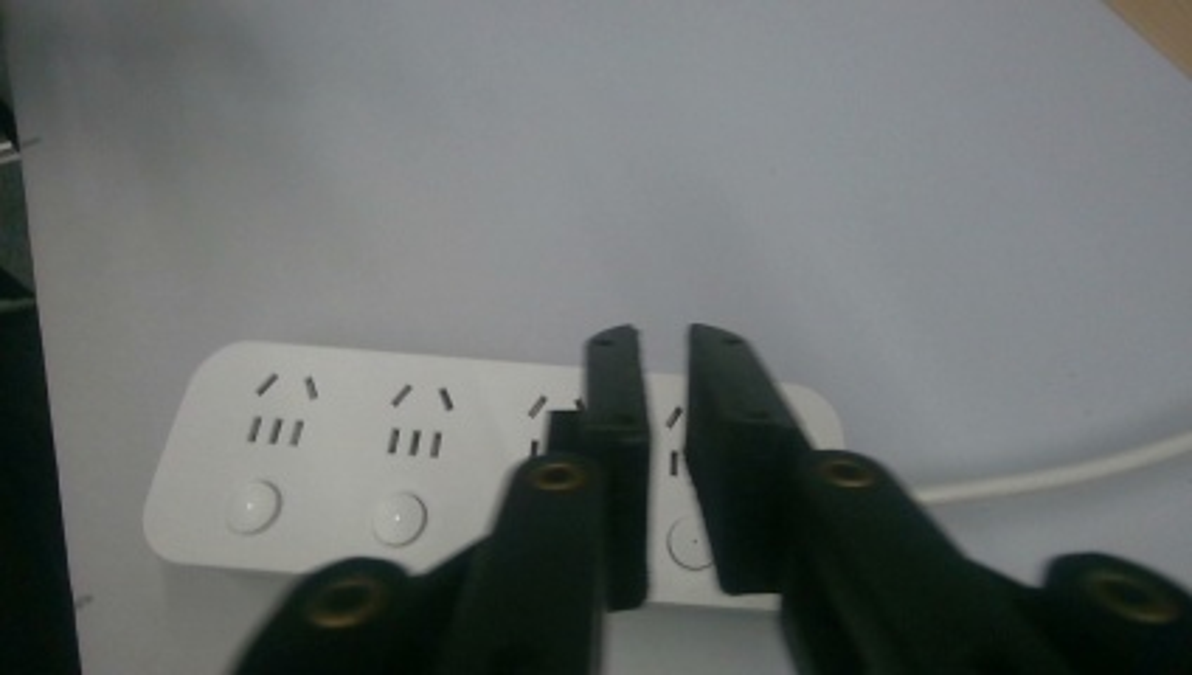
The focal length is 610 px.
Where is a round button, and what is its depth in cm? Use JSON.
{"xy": [400, 513], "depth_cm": 17.3}
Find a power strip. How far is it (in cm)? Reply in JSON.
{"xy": [341, 457], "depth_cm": 18.0}
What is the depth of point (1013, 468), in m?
0.22
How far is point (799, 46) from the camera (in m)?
0.30
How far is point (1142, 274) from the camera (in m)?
0.25
